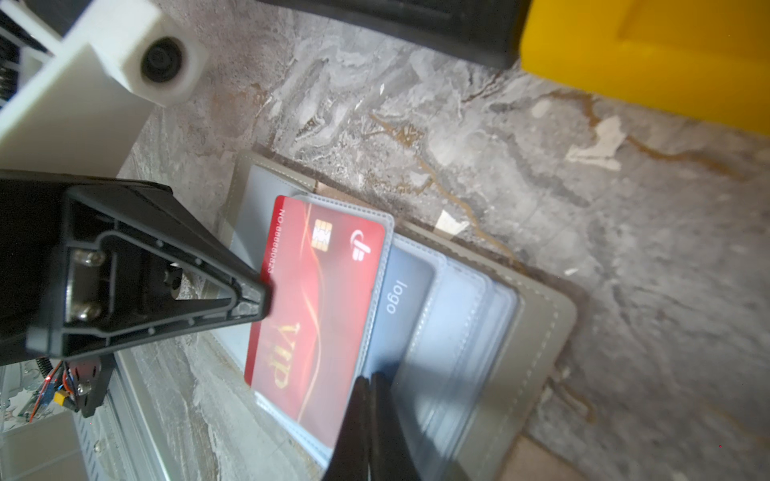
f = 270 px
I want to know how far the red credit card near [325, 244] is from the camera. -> About 4 inches
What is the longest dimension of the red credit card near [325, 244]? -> About 3 inches
